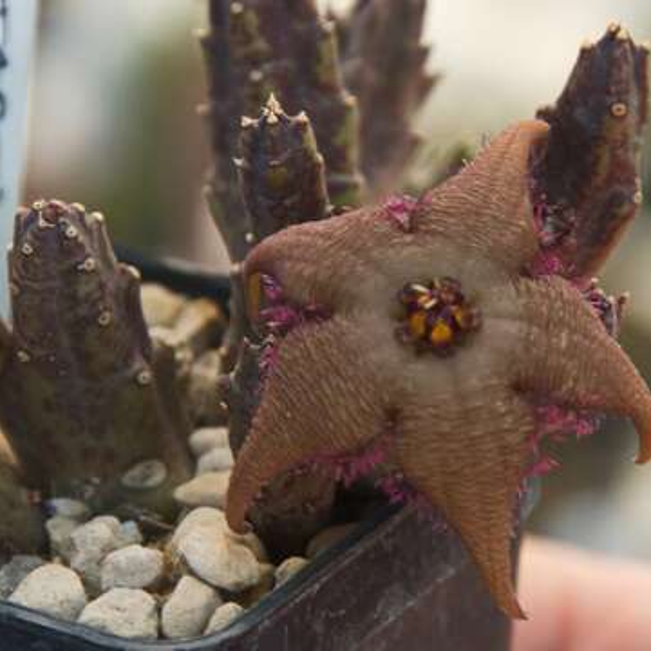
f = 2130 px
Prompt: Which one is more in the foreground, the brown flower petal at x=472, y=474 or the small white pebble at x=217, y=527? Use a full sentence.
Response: Of the brown flower petal at x=472, y=474 and the small white pebble at x=217, y=527, the lower depth value goes to the brown flower petal.

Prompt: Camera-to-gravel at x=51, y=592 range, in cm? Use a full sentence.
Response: From the viewpoint of this photo, the gravel at x=51, y=592 is 21.5 cm away.

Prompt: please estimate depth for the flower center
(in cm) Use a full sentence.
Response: The distance between the camera and the flower center comes out to 19.3 cm.

